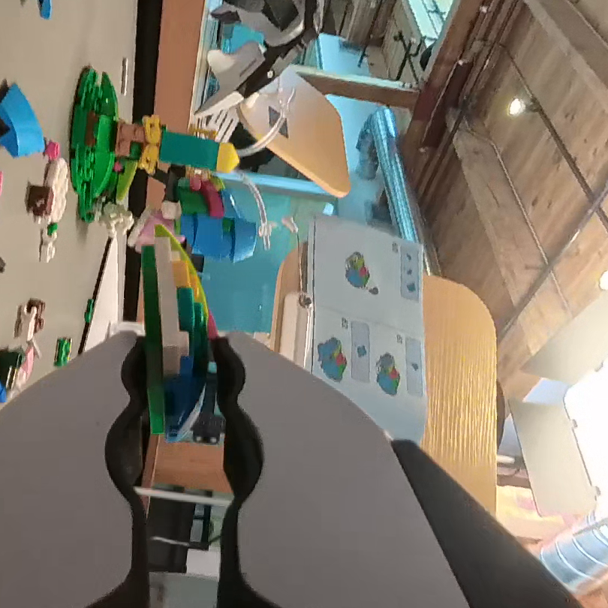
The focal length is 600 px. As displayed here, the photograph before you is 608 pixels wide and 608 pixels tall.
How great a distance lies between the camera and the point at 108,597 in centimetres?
6.3

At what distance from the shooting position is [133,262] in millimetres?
650

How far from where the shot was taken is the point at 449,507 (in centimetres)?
8.6

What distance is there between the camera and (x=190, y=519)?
302.9cm

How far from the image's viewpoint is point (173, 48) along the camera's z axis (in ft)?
1.603

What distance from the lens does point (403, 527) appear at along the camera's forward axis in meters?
0.081

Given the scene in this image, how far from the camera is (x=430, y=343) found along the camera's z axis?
0.594m

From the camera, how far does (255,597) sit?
0.067 m

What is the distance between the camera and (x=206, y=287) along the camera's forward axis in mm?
4506
